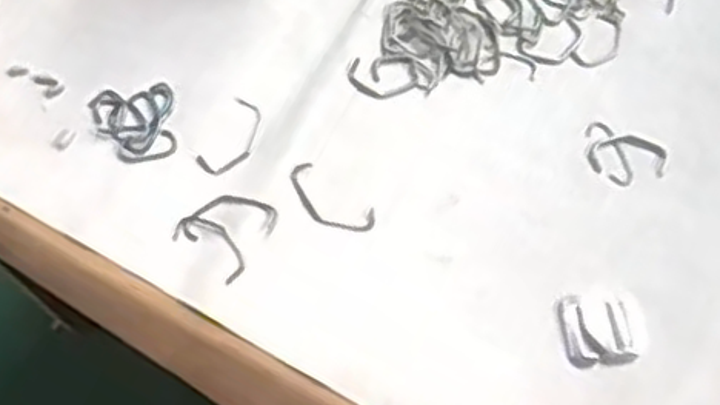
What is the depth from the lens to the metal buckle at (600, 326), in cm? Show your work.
Edge pixels: (559, 330), (644, 330)
Real span across the view ≈ 3.9 cm
Span in the image = 644 - 559 = 85 px
Focal length ≈ 950 px
Distance = focal length * real span / span in the image = 950 * 3.9 / 85 = 43.6 cm
